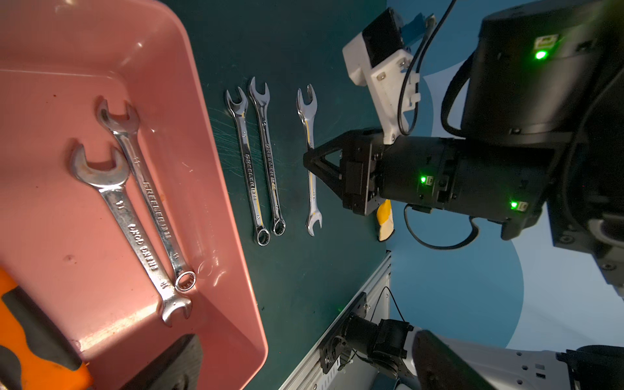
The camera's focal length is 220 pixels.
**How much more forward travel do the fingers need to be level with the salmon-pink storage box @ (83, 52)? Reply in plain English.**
Roughly 8.2 centimeters ahead of the tips.

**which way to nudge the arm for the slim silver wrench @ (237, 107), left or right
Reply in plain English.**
Pretty sure it's left.

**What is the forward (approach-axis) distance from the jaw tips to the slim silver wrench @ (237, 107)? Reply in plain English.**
18.1 centimeters or so.

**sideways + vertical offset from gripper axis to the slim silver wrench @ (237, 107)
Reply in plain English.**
Move 7.5 centimeters to the left and 6.7 centimeters up.

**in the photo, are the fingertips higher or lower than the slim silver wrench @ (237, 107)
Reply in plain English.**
The fingertips are lower in the photo.

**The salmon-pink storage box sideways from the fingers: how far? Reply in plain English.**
Close to 12.7 centimeters to the left.

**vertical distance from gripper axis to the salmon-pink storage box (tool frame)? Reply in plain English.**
Just 10.3 centimeters up.

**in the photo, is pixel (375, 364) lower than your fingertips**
Yes.

